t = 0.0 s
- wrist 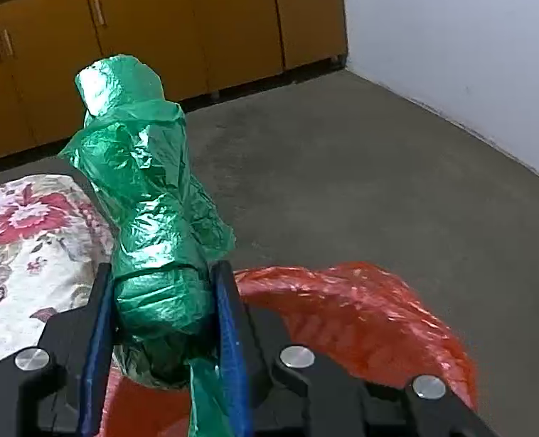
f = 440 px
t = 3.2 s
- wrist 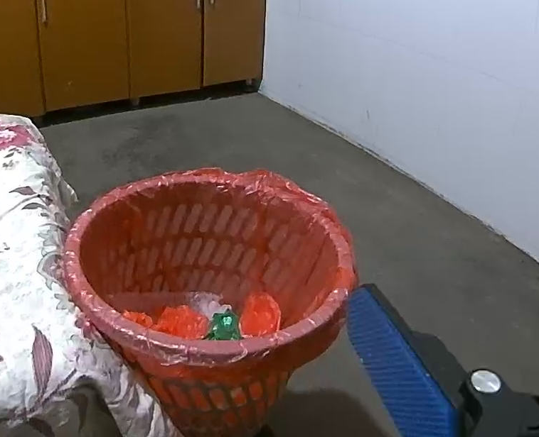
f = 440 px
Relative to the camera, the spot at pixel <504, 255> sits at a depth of 4.3 ft.
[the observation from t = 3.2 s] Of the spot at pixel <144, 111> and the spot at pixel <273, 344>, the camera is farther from the spot at pixel <144, 111>.
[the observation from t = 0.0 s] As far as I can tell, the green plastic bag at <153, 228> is 0.4 ft from the camera.
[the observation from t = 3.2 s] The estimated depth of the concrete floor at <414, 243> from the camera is 4.3 ft.
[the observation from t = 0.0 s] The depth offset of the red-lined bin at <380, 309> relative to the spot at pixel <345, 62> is -5.8 ft.
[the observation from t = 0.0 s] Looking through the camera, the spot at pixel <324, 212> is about 4.2 ft away.
